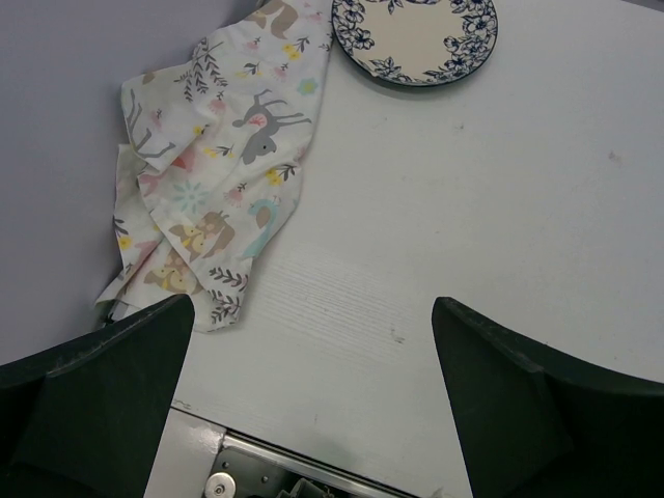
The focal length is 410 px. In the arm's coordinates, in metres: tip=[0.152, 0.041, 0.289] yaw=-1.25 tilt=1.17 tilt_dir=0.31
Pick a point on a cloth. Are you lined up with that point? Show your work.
Cloth: pixel (220, 125)
Where the gripper would land if it went straight down: (314, 347)
Error right in the image ≈ -0.113 m
Error up in the image ≈ 0.253 m
Image right, in the arm's axes = (cos(yaw), sin(yaw)) = (cos(-1.25), sin(-1.25)) = (0.315, -0.949)
Image up, in the arm's axes = (-sin(yaw), cos(yaw)) = (0.949, 0.315)
Move = error right · image right + error up · image up = -0.113 · (0.315, -0.949) + 0.253 · (0.949, 0.315) = (0.205, 0.187) m
Goal = tip + move = (0.152, 0.041) + (0.205, 0.187) = (0.357, 0.228) m
Length of the move = √(0.205² + 0.187²) = 0.277 m
Lined up (within 0.02 m)? 0.277 ≥ 0.02, so no
